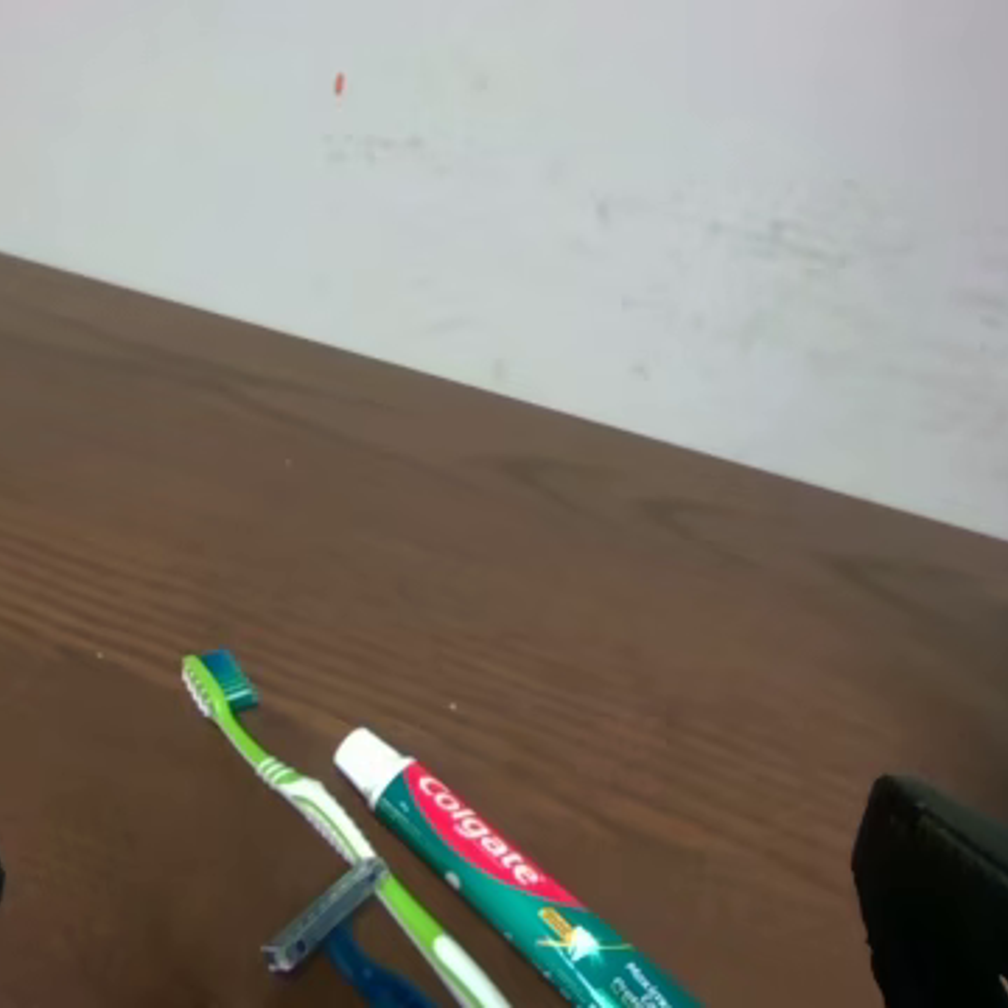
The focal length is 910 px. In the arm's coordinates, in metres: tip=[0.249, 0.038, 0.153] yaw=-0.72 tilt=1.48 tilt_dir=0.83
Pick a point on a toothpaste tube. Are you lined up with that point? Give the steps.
Toothpaste tube: at (561, 939)
Going straight down, the gripper lands: below the picture
Offset right in the picture ≈ 0.081 m
Offset up in the picture ≈ 0.095 m
Picture right, in the arm's axes = (cos(yaw), sin(yaw)) = (cos(-0.72), sin(-0.72)) = (0.752, -0.659)
Picture up, in the arm's axes = (-sin(yaw), cos(yaw)) = (0.659, 0.752)
Move = offset right × picture right + offset up × picture up = 0.081 × (0.752, -0.659) + 0.095 × (0.659, 0.752) = (0.124, 0.018) m
Target = tip + move = (0.249, 0.038) + (0.124, 0.018) = (0.373, 0.056) m
Distance to move = √(0.124² + 0.018²) = 0.125 m
Lined up (within 0.02 m)? 0.125 ≥ 0.02, so no
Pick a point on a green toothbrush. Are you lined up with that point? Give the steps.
Green toothbrush: at (214, 676)
Going straight down, the gripper lands: below the picture
Offset right in the picture ≈ -0.035 m
Offset up in the picture ≈ 0.187 m
Picture right, in the arm's axes = (cos(yaw), sin(yaw)) = (cos(-0.72), sin(-0.72)) = (0.752, -0.659)
Picture up, in the arm's axes = (-sin(yaw), cos(yaw)) = (0.659, 0.752)
Move = offset right × picture right + offset up × picture up = -0.035 × (0.752, -0.659) + 0.187 × (0.659, 0.752) = (0.097, 0.164) m
Target = tip + move = (0.249, 0.038) + (0.097, 0.164) = (0.346, 0.202) m
Distance to move = √(0.097² + 0.164²) = 0.191 m
Lined up (within 0.02 m)? 0.191 ≥ 0.02, so no
